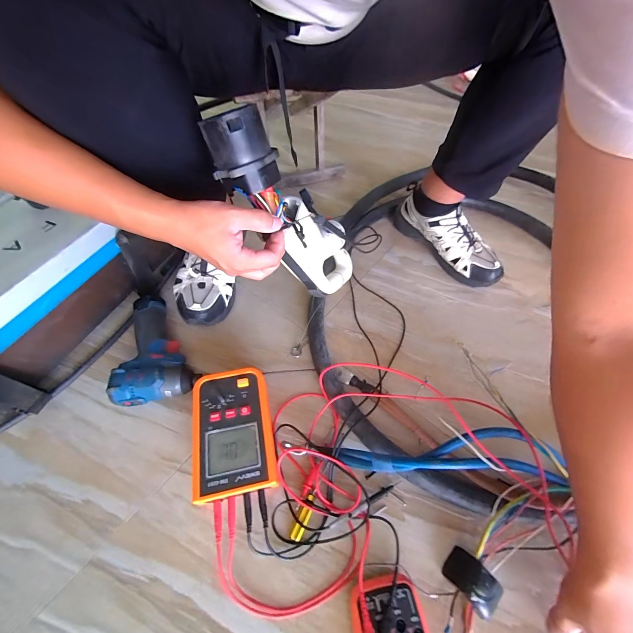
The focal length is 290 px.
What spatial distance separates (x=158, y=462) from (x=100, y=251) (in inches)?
13.33

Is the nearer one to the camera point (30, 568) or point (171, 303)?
point (30, 568)

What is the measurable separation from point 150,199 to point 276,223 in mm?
130

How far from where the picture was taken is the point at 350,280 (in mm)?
604

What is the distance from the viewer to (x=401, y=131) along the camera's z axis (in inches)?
39.50

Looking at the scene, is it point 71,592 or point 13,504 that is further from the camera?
point 13,504

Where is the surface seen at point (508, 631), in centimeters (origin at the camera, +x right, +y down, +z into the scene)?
(22.3, 36.6, 33.7)

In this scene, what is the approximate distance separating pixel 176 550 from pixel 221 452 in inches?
5.20

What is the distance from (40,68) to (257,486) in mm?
443

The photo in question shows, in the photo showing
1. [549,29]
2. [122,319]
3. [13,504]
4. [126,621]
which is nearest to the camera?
[549,29]

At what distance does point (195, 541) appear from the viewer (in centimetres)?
36.9

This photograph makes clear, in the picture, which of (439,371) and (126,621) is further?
(439,371)

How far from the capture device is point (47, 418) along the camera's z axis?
0.437 m

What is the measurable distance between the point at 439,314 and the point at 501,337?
4.78 inches

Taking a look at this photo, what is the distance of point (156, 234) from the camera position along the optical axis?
0.314 m

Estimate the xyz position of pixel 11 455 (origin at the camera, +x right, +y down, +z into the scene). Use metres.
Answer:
(-0.434, 0.198, 0.412)

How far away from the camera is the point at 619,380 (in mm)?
189

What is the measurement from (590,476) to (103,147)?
0.511 meters

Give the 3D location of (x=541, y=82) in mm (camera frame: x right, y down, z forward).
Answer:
(257, -268, 331)

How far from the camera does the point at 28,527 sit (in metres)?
0.358

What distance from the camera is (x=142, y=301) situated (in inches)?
19.93

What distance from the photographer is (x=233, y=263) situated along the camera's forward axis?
32.6 centimetres

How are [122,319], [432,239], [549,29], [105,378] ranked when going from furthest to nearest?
[432,239] > [122,319] > [105,378] > [549,29]
